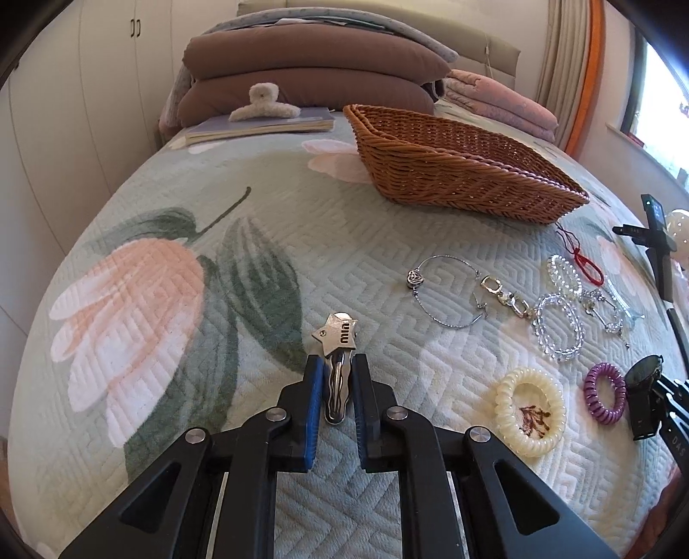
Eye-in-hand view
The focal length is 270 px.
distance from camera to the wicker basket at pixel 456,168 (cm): 17.1
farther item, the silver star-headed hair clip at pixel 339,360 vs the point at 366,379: silver star-headed hair clip at pixel 339,360
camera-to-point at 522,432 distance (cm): 9.8
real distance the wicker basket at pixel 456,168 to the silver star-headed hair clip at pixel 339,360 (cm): 16.2
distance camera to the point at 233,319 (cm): 14.2
